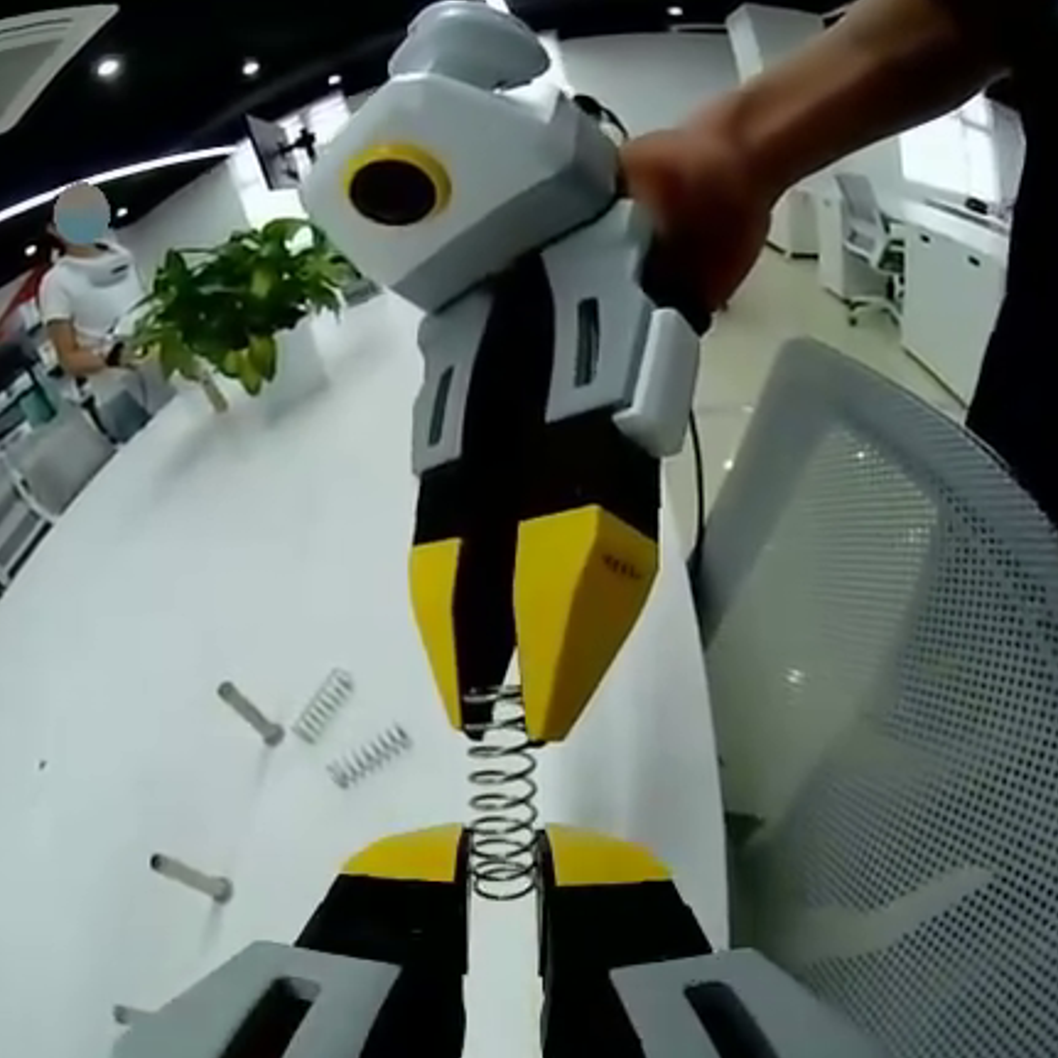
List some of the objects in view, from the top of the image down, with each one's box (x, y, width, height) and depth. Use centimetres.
white office chair: [835, 172, 71, 152]; 177.4 cm
white cabinet: [768, 187, 54, 71]; 295.4 cm
green potted plant: [133, 218, 223, 192]; 56.7 cm

